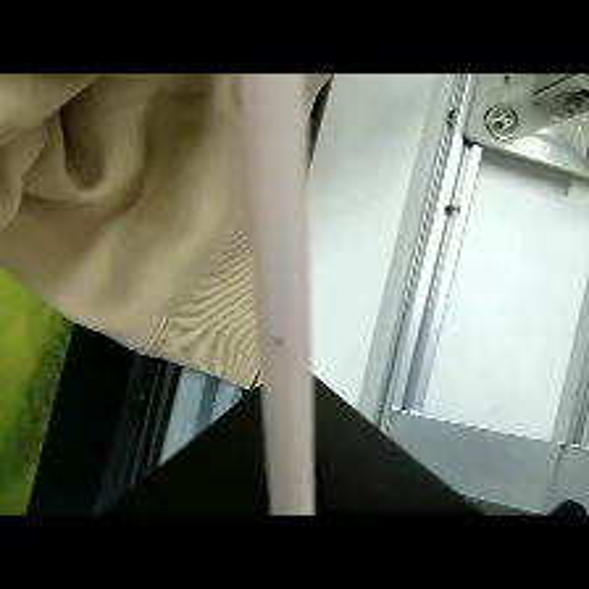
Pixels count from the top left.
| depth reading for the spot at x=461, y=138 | 36.0 cm. |
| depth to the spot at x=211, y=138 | 30.2 cm. |
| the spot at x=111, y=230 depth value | 32.0 cm. |
